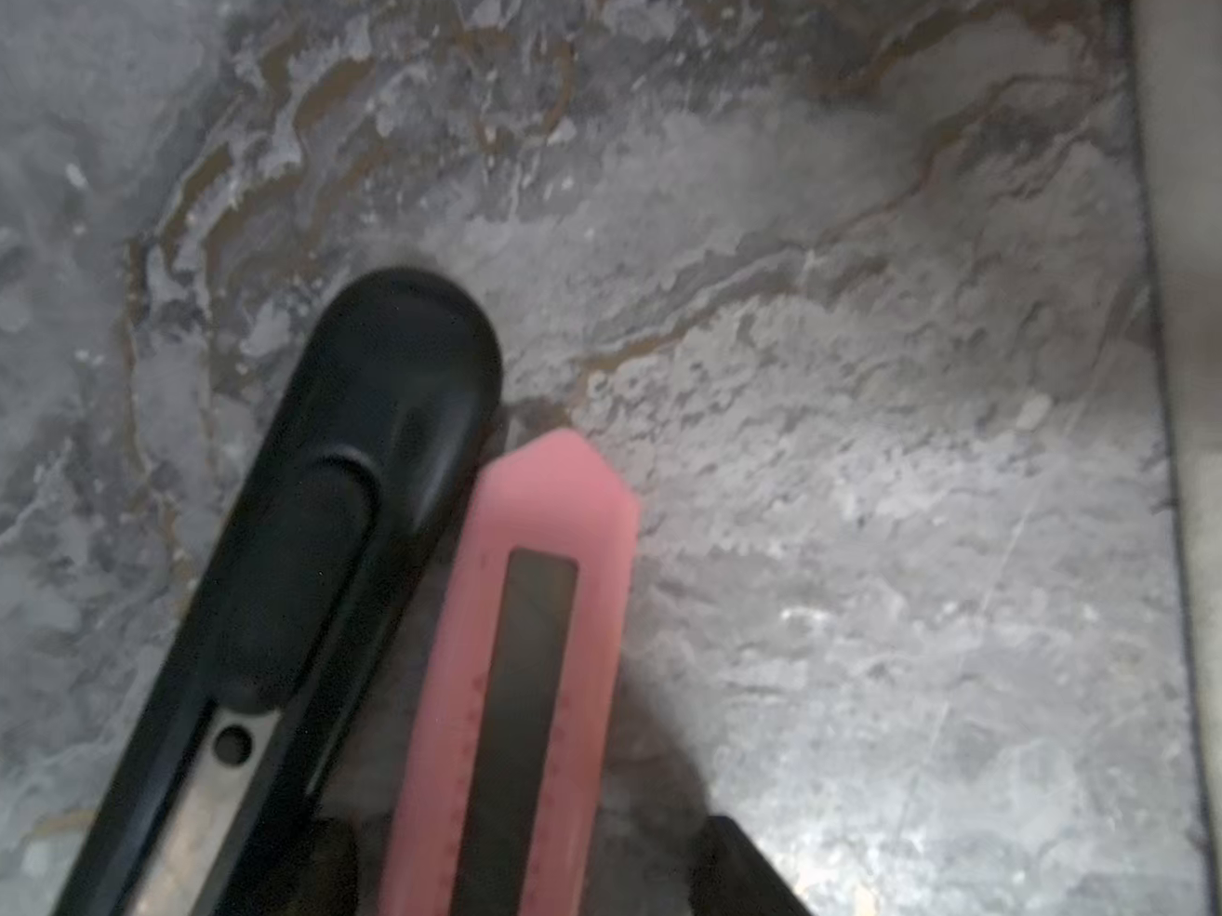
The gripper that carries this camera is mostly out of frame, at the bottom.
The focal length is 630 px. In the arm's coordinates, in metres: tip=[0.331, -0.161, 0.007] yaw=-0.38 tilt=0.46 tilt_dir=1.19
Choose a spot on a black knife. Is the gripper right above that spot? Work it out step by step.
Black knife: at (323, 518)
Spot straight below the gripper: (528, 858)
Error right in the picture ≈ -0.026 m
Error up in the picture ≈ 0.049 m
Picture right, in the arm's axes = (cos(yaw), sin(yaw)) = (cos(-0.38), sin(-0.38)) = (0.929, -0.371)
Picture up, in the arm's axes = (-sin(yaw), cos(yaw)) = (0.371, 0.929)
Move = error right · picture right + error up · picture up = -0.026 · (0.929, -0.371) + 0.049 · (0.371, 0.929) = (-0.006, 0.055) m
New position = tip + move = (0.331, -0.161) + (-0.006, 0.055) = (0.325, -0.106) m
Distance to move = √((-0.006)² + 0.055²) = 0.055 m
Lined up (within 0.02 m)? 0.055 ≥ 0.02, so no
